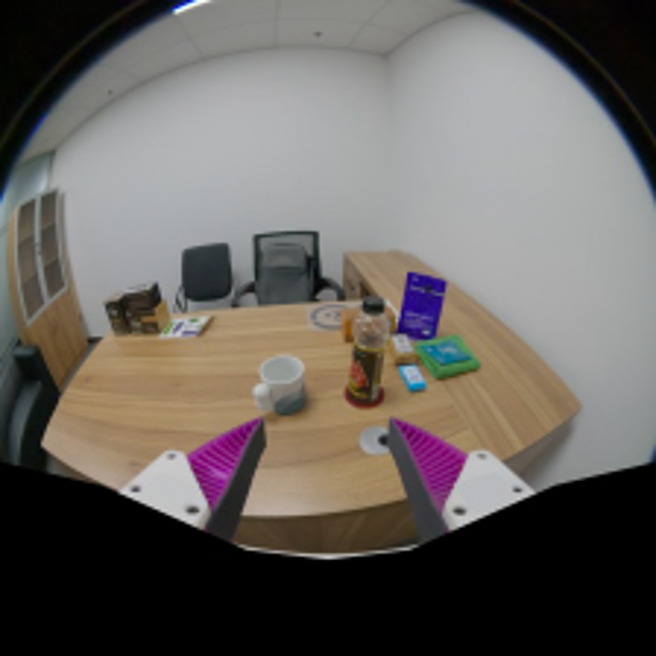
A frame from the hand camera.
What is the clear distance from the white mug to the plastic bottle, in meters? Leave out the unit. 0.088
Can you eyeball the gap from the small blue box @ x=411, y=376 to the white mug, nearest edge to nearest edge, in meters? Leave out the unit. 0.232
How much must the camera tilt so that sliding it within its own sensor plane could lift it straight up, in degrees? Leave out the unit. 31
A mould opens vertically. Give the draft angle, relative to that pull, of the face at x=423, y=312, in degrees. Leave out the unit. 12
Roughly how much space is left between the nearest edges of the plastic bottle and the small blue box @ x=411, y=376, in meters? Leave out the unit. 0.081
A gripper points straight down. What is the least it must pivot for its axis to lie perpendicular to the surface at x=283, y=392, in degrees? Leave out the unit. 89
